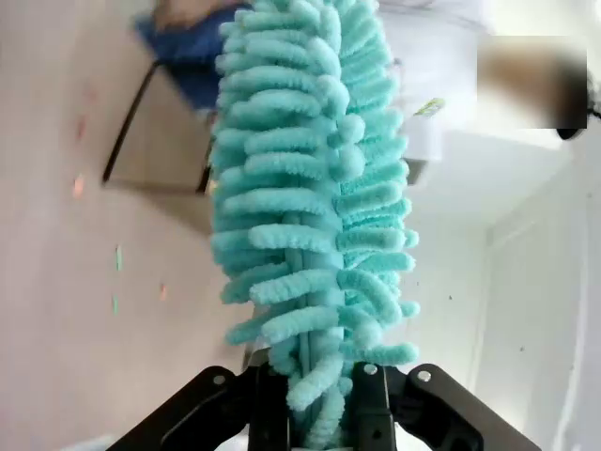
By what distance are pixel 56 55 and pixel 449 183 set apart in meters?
3.081

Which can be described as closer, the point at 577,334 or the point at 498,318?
the point at 577,334

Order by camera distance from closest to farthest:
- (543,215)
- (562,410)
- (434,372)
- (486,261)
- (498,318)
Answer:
(434,372)
(562,410)
(543,215)
(498,318)
(486,261)

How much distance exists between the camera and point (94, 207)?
381 mm

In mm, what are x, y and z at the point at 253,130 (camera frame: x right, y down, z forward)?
(-19, -39, 111)

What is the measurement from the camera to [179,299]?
62.8cm

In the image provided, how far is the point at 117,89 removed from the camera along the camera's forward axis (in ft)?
1.275

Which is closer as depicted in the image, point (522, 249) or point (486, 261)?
point (522, 249)

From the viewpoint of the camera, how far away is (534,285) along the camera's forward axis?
2380 mm

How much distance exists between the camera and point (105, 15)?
1.063 feet

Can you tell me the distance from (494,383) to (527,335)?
2.001 feet

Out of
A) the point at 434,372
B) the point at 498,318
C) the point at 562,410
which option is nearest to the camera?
the point at 434,372

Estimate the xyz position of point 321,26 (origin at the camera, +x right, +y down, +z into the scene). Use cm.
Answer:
(0.5, -7.9, 10.6)

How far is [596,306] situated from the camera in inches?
57.73

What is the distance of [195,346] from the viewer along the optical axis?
71.0cm

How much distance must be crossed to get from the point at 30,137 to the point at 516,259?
11.363 feet

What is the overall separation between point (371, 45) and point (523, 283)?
10.435ft

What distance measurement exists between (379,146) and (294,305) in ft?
0.204

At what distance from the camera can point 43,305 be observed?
0.302 metres

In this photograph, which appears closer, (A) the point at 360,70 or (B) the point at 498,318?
(A) the point at 360,70

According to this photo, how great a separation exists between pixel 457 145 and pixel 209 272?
2302 mm

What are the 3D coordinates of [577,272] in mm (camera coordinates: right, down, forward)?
(1833, 202, 1787)

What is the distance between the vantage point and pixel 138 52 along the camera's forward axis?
412mm
